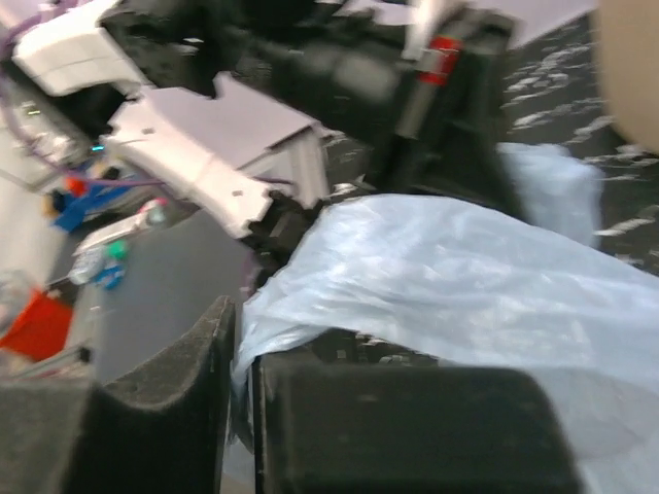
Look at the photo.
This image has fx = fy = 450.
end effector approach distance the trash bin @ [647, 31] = 0.283 m
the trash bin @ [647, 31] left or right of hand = Right
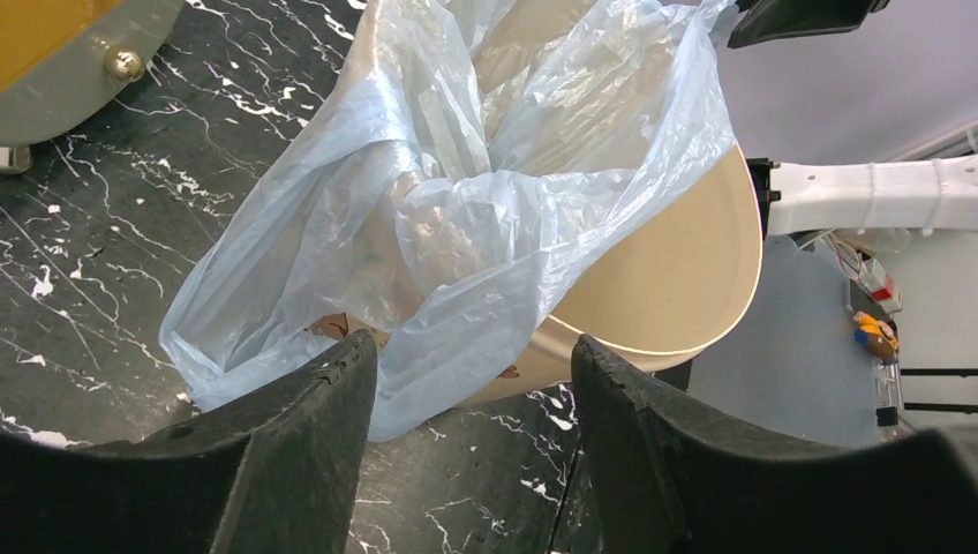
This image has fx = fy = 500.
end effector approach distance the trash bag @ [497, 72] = 0.199 m
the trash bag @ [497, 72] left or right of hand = Right
